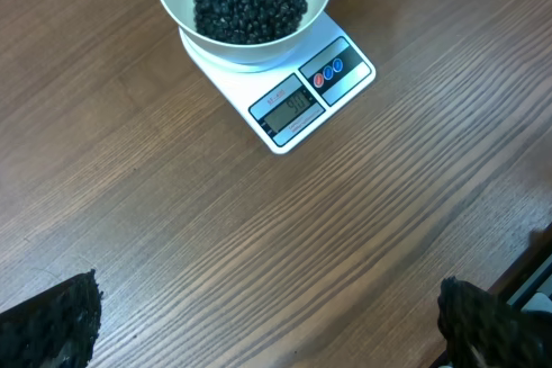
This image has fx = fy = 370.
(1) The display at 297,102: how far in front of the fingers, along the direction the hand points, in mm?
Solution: 315 millimetres
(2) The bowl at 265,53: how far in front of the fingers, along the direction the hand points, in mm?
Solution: 288 millimetres
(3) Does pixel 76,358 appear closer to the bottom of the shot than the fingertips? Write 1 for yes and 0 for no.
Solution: 1
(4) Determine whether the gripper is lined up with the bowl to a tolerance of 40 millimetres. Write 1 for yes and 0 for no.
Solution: 1
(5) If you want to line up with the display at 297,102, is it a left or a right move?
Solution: right
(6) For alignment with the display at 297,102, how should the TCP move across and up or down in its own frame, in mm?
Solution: right: 21 millimetres, down: 40 millimetres
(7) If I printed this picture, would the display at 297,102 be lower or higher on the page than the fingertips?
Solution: higher
